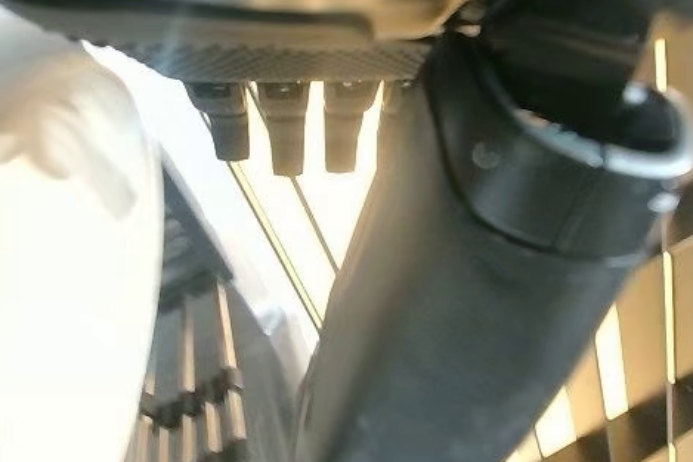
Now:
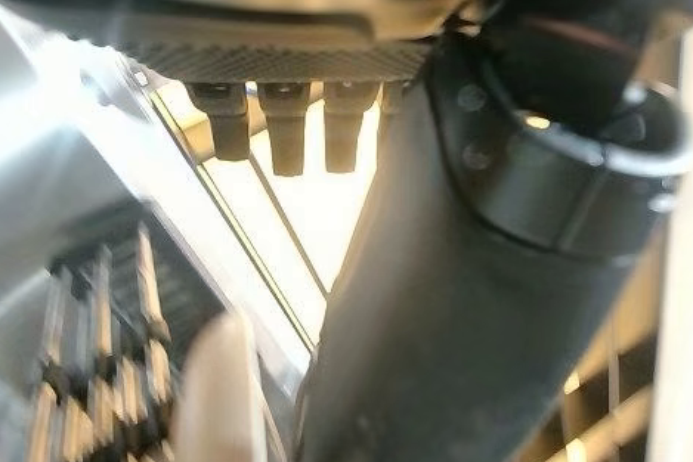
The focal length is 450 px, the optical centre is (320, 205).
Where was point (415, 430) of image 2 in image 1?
on the gripper
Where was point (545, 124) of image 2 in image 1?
on the gripper
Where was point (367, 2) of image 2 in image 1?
on the gripper
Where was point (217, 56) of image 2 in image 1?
on the gripper
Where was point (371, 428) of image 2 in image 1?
on the gripper
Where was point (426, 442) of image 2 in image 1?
on the gripper
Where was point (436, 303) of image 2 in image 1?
on the gripper
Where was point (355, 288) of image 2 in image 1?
on the gripper
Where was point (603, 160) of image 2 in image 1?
on the gripper
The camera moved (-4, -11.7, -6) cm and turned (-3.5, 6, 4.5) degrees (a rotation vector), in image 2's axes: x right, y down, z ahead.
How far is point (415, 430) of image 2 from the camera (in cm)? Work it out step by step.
Match in image 1: it moves with the camera, so can't triangulate
Depth ≈ 7.3 cm
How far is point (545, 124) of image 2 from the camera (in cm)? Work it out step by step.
Match in image 1: it moves with the camera, so can't triangulate
Depth ≈ 5.2 cm
